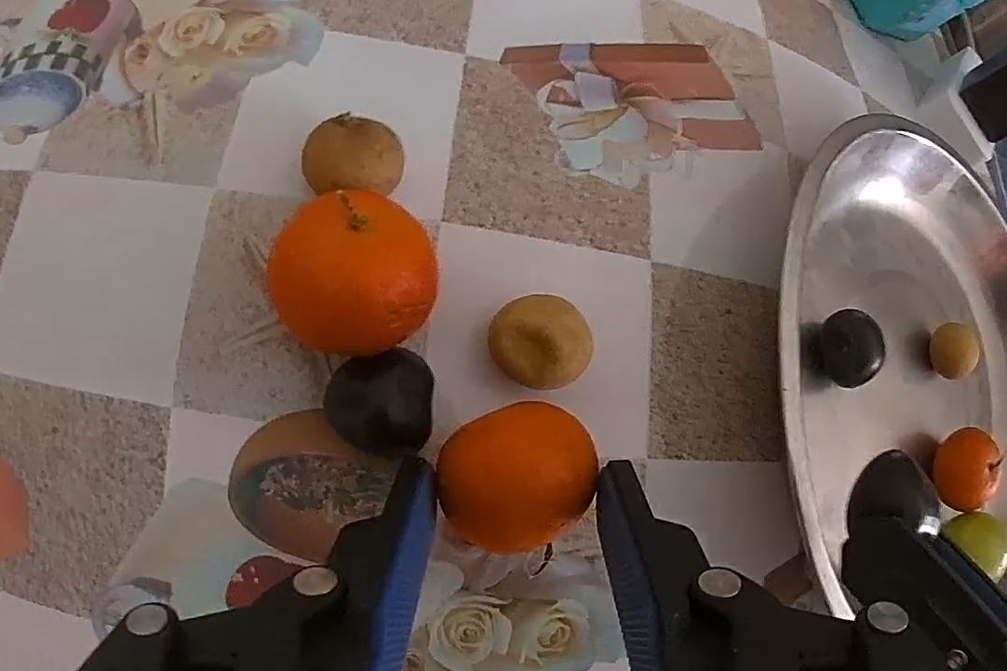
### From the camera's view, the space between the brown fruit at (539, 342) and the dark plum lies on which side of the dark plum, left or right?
Right

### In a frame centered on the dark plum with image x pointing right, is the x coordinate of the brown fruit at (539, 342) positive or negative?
Positive

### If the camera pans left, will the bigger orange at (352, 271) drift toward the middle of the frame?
Yes

